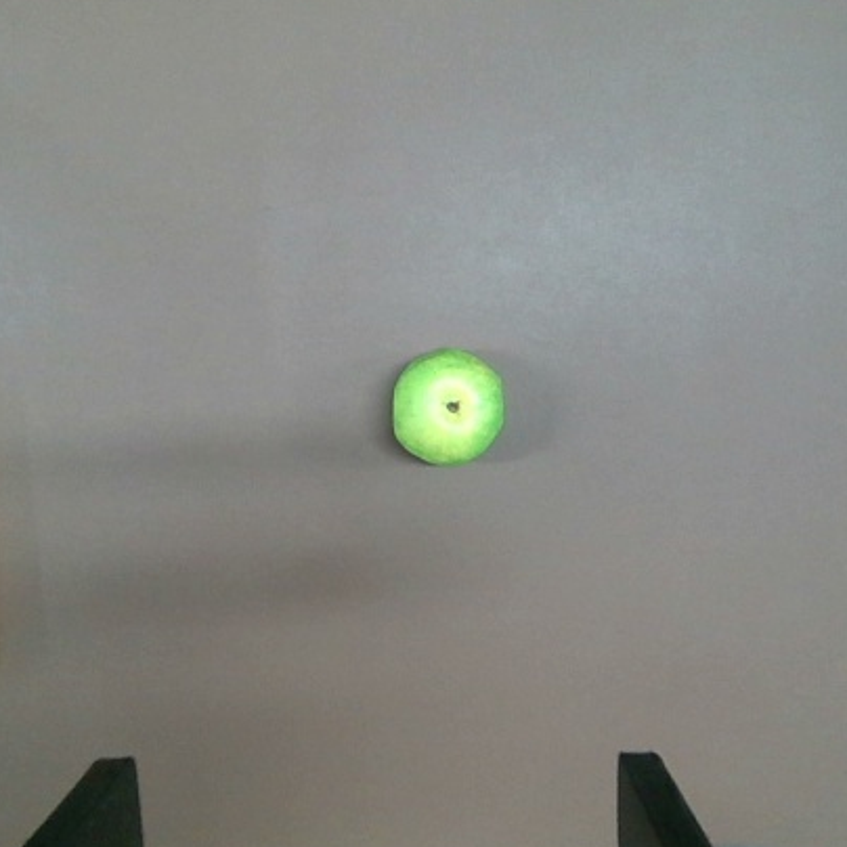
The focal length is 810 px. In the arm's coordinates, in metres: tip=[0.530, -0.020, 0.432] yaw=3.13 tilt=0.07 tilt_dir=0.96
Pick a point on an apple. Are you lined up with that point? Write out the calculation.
Apple: pixel (449, 409)
Going straight down, the gripper lands at: (432, 466)
Gap right in the picture: about 0.013 m
Gap up in the picture: about 0.039 m
Picture right, in the arm's axes = (cos(yaw), sin(yaw)) = (cos(3.13), sin(3.13)) = (-1.000, 0.012)
Picture up, in the arm's axes = (-sin(yaw), cos(yaw)) = (-0.012, -1.000)
Move = gap right * picture right + gap up * picture up = 0.013 * (-1.000, 0.012) + 0.039 * (-0.012, -1.000) = (-0.013, -0.039) m
New position = tip + move = (0.530, -0.020) + (-0.013, -0.039) = (0.517, -0.059) m
Distance to move = sqrt((-0.013)^2 + (-0.039)^2) = 0.041 m
Lined up (within 0.02 m)? 0.041 >= 0.02, so no
